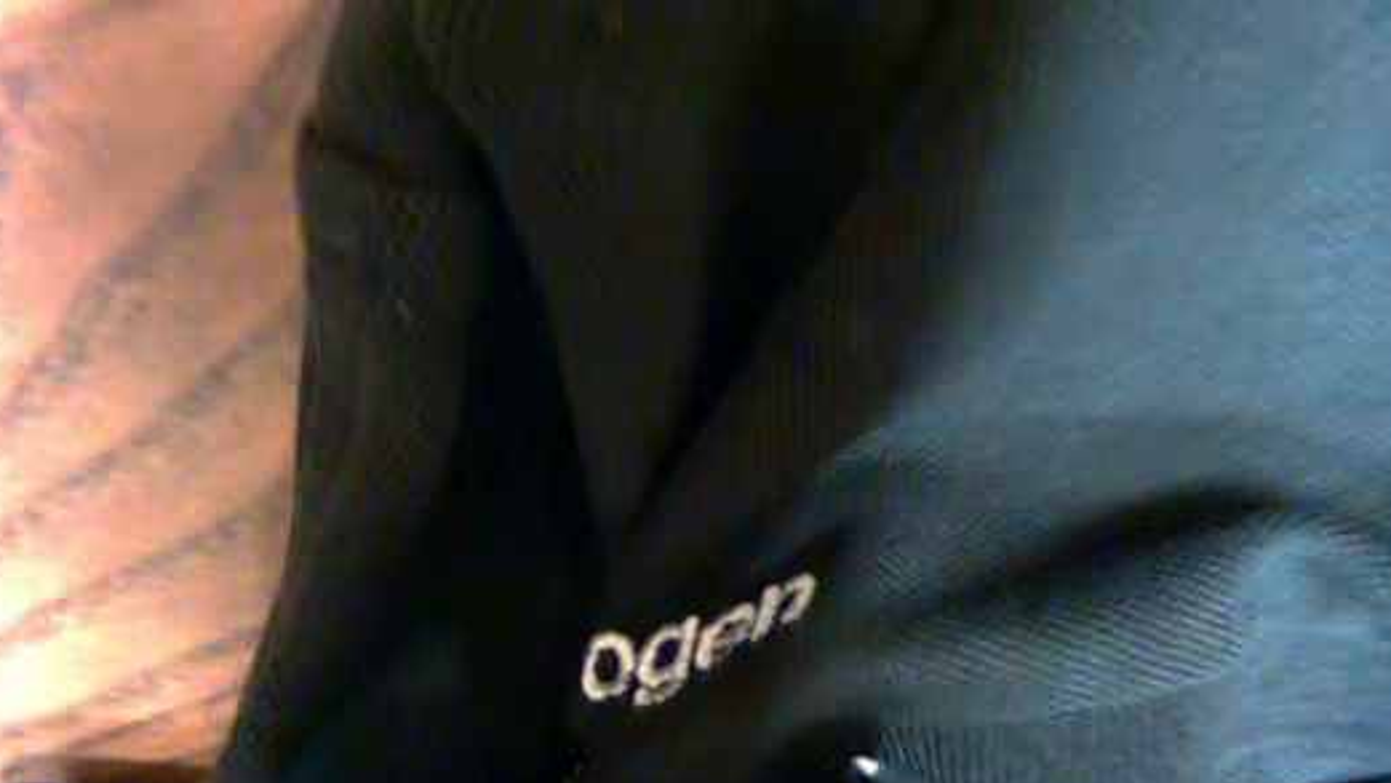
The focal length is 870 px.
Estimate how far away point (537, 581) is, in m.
0.089
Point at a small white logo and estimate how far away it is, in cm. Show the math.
Location: (682, 645)
Endpoints: (583, 682), (798, 619)
Size in the image = √((798 − 583)² + (682 − 619)²) = 224 px
True size ≈ 2.2 cm
Depth = focal length × true size / size in the image = 870 × 2.2 / 224 = 8.5 cm
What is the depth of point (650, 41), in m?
0.070
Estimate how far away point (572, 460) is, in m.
0.084
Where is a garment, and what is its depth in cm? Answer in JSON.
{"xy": [983, 322], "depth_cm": 7.8}
